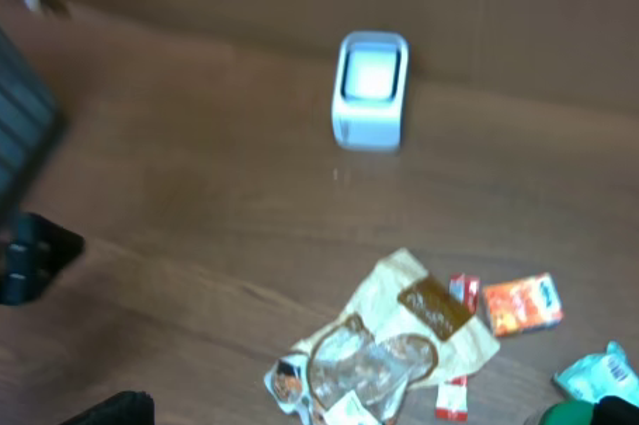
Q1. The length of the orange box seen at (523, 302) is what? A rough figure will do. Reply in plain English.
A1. That's around 8 centimetres.

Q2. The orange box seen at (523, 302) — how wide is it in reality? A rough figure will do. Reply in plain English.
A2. 5 centimetres or so.

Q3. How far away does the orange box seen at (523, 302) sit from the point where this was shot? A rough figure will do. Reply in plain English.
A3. Around 49 centimetres.

